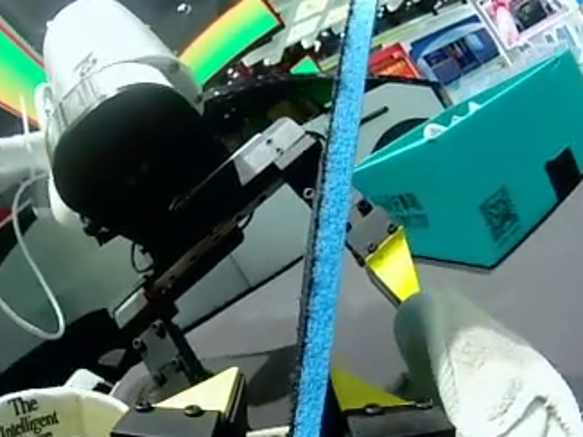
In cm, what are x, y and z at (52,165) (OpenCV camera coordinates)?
(-9.2, -2.1, 12.6)

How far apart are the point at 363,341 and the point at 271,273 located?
2.255 m

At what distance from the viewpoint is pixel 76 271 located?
2.321 metres

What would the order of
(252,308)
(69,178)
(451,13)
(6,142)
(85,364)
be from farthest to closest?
(451,13) > (85,364) > (252,308) > (6,142) > (69,178)

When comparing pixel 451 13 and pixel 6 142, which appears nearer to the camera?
pixel 6 142

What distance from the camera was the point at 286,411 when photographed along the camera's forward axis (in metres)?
0.319

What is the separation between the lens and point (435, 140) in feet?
1.058

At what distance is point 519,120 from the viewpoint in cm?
34.1

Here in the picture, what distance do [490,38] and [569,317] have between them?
7.542 metres

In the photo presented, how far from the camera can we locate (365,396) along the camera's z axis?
0.090 meters

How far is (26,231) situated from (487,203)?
9.663ft

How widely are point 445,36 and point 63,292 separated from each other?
24.377 feet

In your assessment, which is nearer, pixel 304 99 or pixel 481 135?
pixel 481 135

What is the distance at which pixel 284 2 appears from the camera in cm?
670.1

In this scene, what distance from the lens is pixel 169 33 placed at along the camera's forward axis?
20.259ft

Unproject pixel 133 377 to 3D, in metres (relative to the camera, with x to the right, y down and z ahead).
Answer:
(-0.363, 0.364, 0.768)

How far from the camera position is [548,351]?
0.623 ft

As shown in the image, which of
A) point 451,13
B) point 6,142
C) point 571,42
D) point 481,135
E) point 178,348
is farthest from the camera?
point 451,13

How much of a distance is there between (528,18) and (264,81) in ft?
17.657

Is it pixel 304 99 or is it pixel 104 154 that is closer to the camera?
pixel 104 154

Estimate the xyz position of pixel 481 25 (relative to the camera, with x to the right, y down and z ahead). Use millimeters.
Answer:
(3677, -3738, 6005)

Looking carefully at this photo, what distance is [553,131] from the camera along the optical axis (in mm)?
351

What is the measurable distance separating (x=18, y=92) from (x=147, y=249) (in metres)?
6.630
